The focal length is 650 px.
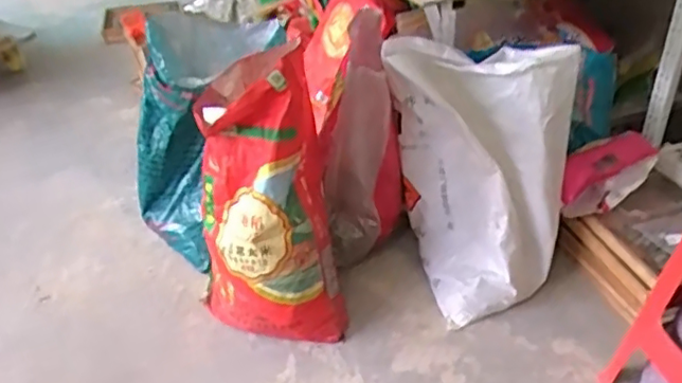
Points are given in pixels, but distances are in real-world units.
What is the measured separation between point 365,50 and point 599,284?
0.799m

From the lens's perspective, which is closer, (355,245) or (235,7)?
(355,245)

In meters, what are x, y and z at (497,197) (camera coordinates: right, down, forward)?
(0.364, 0.014, 1.507)

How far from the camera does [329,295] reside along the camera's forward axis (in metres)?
1.448

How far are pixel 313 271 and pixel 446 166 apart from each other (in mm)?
394

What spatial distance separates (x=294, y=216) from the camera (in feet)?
4.388

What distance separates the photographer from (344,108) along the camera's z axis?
145.0 cm

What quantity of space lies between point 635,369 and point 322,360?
671 millimetres

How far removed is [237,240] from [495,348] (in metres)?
0.629

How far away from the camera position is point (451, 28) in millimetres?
1446

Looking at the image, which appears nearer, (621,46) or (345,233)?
(345,233)

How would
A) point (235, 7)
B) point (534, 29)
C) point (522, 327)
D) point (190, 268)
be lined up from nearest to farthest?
1. point (522, 327)
2. point (190, 268)
3. point (534, 29)
4. point (235, 7)

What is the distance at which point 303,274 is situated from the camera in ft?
4.638

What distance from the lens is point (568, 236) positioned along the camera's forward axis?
1658mm

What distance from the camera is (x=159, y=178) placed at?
5.653 ft

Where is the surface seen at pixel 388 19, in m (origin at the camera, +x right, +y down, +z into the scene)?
(0.130, -0.476, 1.789)

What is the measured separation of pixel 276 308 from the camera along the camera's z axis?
1453 millimetres

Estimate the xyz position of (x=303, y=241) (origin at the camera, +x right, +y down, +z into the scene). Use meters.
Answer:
(-0.080, 0.107, 1.381)

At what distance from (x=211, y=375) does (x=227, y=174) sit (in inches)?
19.00

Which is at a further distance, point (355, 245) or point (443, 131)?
point (355, 245)

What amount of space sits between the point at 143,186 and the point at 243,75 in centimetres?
52.9

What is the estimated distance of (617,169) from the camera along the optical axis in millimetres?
1563

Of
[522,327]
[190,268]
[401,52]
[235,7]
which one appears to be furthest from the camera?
[235,7]
